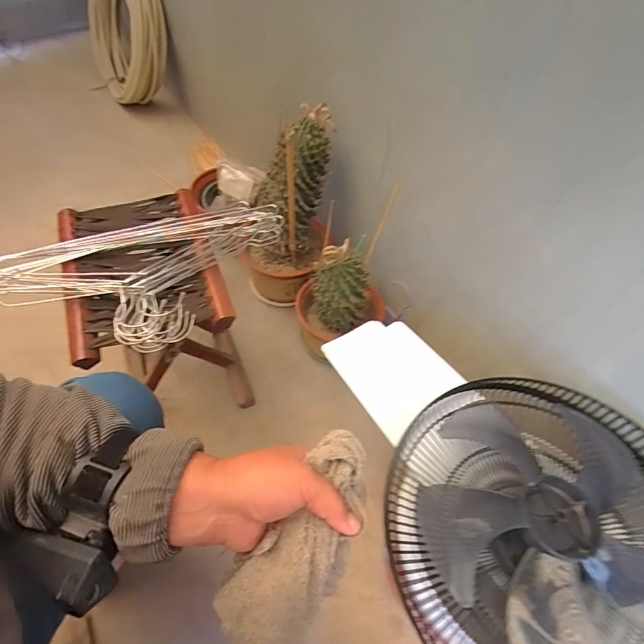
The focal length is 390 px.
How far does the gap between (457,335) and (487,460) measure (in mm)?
275

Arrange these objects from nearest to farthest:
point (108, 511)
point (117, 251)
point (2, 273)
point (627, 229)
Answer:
point (108, 511)
point (627, 229)
point (2, 273)
point (117, 251)

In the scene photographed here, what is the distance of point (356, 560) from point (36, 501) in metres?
0.579

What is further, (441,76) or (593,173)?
(441,76)

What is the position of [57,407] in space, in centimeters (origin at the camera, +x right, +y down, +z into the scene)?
(-19.7, 6.3, 28.9)

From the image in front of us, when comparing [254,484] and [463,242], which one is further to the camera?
[463,242]

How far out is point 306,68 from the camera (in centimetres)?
102.2

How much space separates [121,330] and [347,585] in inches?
21.29

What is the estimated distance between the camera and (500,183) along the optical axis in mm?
535

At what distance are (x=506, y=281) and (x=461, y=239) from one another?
9.5 centimetres

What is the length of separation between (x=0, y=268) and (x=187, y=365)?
39.1 cm

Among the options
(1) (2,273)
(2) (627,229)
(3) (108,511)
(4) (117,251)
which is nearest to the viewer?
(3) (108,511)

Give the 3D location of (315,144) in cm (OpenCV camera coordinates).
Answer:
(-1.2, -34.1, 74.5)

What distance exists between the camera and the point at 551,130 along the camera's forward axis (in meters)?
0.456

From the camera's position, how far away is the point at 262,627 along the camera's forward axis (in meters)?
0.286

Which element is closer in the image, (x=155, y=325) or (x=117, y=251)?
(x=155, y=325)

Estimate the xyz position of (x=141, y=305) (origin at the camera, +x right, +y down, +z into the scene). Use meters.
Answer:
(-0.240, -0.022, 0.518)

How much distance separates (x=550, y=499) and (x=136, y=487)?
1.425 feet

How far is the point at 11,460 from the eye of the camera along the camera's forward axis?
10.22 inches

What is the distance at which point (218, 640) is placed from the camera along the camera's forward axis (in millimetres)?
599

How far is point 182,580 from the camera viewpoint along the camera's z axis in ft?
2.095

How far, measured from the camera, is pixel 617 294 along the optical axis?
0.461m

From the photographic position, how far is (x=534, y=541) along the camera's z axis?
41.5 centimetres
